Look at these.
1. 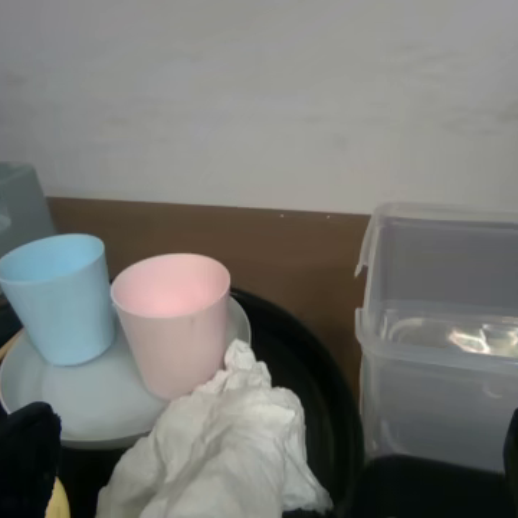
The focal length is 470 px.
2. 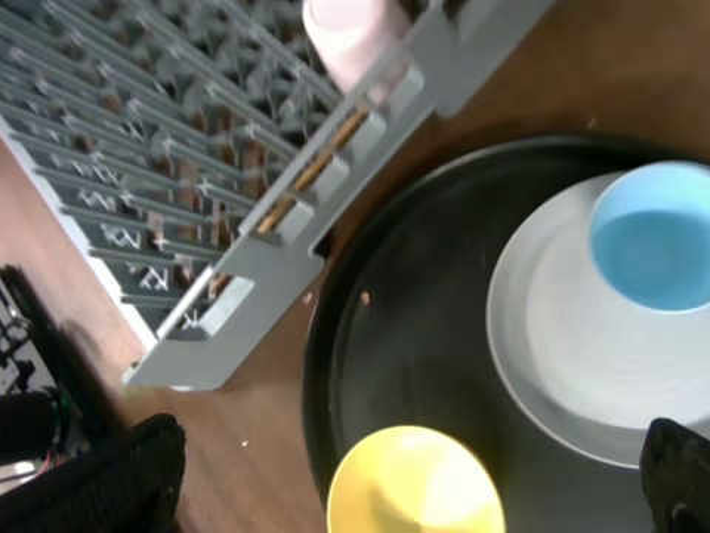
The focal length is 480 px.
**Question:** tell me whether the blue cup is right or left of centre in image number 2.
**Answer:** right

